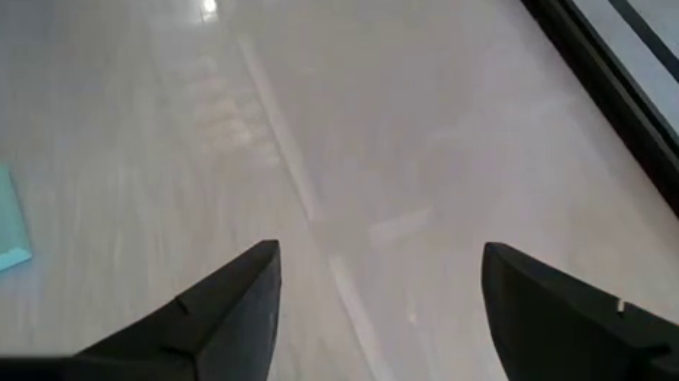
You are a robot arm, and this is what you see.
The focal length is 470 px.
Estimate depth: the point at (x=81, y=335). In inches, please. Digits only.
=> 9.3
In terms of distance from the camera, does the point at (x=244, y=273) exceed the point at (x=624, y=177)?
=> No.
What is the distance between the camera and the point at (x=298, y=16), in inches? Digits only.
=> 13.6
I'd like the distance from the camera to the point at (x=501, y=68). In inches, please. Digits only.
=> 13.7
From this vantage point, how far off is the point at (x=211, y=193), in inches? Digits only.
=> 10.9
